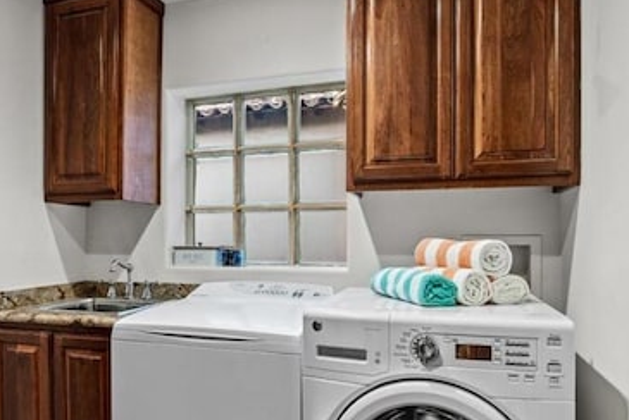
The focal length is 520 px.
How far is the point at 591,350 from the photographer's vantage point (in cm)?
170

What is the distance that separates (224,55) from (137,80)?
462 millimetres

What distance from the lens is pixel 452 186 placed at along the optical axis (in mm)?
2085

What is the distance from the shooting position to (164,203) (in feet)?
8.89

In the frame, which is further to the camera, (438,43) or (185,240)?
(185,240)

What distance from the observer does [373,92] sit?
2.12 meters

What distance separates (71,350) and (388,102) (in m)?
1.62

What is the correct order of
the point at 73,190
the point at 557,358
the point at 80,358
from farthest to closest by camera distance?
the point at 73,190 > the point at 80,358 > the point at 557,358

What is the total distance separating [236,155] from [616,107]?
1.80m

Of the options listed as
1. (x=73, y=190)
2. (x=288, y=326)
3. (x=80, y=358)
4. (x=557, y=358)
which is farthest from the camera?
(x=73, y=190)

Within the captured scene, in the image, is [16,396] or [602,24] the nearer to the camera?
[602,24]

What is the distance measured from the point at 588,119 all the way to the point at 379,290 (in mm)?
906

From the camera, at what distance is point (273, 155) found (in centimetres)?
281

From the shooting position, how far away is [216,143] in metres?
2.88

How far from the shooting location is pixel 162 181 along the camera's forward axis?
8.93 ft

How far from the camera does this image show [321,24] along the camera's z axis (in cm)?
254

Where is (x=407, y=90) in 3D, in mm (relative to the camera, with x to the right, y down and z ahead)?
(347, -459, 2092)

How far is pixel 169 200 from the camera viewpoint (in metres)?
2.72

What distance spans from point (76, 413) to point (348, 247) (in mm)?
1381

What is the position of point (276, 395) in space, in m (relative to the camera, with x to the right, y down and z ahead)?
(-0.12, 0.57, 1.58)

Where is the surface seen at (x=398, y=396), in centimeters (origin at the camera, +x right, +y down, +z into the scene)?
(22, 51, 143)

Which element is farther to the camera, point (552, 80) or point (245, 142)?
point (245, 142)

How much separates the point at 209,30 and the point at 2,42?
3.22ft
